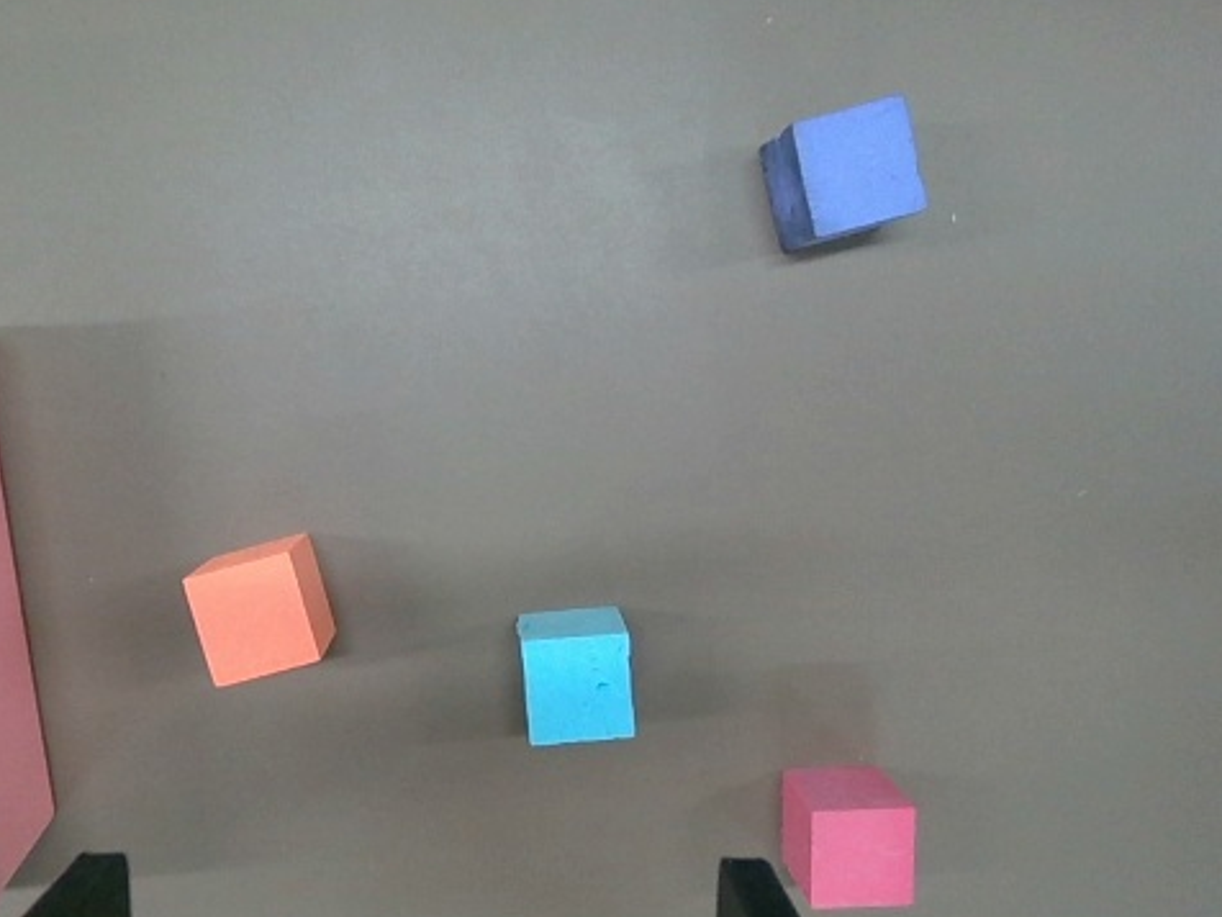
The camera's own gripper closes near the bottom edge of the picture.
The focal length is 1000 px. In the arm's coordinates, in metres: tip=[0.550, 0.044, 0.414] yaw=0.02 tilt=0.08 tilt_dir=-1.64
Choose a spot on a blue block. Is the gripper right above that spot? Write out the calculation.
Blue block: pixel (845, 173)
Where the gripper would land: (478, 493)
Error right in the picture ≈ 0.190 m
Error up in the picture ≈ 0.167 m
Picture right, in the arm's axes = (cos(yaw), sin(yaw)) = (cos(0.02), sin(0.02)) = (1.000, 0.020)
Picture up, in the arm's axes = (-sin(yaw), cos(yaw)) = (-0.020, 1.000)
Move = error right · picture right + error up · picture up = 0.190 · (1.000, 0.020) + 0.167 · (-0.020, 1.000) = (0.187, 0.171) m
Target = tip + move = (0.550, 0.044) + (0.187, 0.171) = (0.737, 0.215) m
Distance to move = √(0.187² + 0.171²) = 0.253 m
Lined up (within 0.02 m)? 0.253 ≥ 0.02, so no
